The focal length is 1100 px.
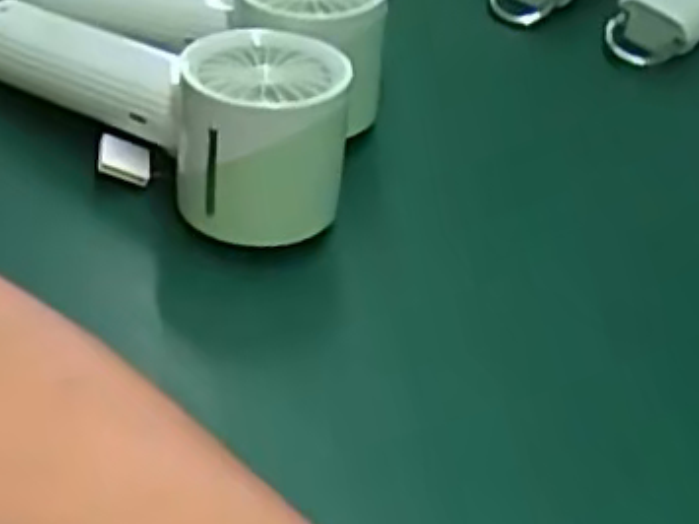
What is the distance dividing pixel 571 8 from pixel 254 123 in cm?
26.0

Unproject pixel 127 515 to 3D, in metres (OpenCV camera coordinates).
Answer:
(-0.051, 0.058, 0.256)

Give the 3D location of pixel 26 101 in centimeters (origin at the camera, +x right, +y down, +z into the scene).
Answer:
(-13.5, -6.7, 44.9)

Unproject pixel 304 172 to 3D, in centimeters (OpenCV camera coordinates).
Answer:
(-1.6, -3.2, 39.1)

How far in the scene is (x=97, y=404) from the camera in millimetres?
274

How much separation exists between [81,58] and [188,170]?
0.08 metres

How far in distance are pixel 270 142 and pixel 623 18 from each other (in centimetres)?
25.4

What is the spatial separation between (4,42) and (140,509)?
10.08 inches

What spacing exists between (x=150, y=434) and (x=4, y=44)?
0.24 metres

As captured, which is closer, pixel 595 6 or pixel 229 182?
pixel 229 182

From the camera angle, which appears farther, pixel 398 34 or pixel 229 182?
pixel 398 34

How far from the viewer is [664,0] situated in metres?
0.56

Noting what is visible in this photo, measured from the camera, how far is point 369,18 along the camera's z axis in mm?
431

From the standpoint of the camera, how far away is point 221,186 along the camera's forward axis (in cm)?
39.1

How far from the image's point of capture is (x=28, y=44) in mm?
443

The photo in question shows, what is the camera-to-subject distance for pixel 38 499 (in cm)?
25.5

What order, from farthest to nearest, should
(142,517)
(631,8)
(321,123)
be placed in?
(631,8), (321,123), (142,517)

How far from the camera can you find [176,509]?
0.26 m

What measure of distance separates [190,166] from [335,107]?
58mm

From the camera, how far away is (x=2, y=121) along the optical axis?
450mm

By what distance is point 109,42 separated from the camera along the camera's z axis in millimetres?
443

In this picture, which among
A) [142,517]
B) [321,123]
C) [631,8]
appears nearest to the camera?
[142,517]
